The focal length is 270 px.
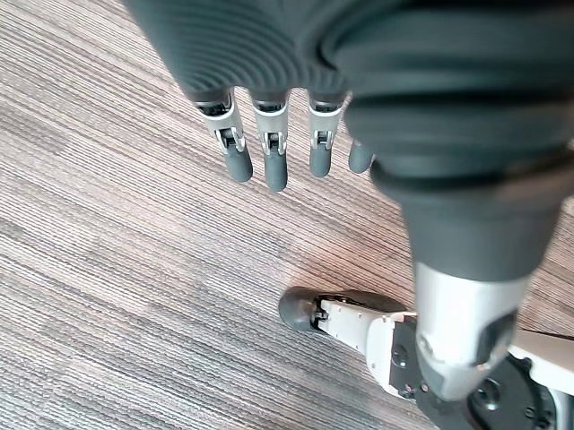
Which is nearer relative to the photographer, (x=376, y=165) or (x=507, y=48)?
(x=507, y=48)

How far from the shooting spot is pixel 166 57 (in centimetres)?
6.9

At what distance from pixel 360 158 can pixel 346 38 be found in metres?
0.094

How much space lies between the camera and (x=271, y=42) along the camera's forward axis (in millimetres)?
60

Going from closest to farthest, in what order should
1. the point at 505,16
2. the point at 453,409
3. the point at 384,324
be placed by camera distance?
1. the point at 505,16
2. the point at 453,409
3. the point at 384,324

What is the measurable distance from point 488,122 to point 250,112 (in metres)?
0.435

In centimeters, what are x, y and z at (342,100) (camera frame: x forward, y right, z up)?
(11.3, 2.0, 5.1)

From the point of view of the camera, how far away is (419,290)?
0.236 ft

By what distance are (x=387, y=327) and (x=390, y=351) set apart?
1.7 cm

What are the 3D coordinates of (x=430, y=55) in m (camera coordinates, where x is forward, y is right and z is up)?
(0.041, 0.021, 0.026)

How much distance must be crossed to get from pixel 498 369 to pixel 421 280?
0.108m

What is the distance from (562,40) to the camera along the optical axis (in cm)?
3.6

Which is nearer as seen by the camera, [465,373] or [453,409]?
[465,373]

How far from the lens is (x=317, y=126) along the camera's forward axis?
13.7 centimetres

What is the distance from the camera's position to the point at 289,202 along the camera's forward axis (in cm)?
42.6

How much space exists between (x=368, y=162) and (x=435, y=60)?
0.316 feet

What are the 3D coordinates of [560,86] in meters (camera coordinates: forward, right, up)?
(0.040, 0.040, 0.020)

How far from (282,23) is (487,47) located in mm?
37

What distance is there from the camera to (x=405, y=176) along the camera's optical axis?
0.186 feet

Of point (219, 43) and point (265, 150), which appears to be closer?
point (219, 43)

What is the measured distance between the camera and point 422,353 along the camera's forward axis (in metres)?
0.086

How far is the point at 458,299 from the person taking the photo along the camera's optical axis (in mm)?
64

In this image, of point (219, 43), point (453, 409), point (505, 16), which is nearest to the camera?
point (505, 16)
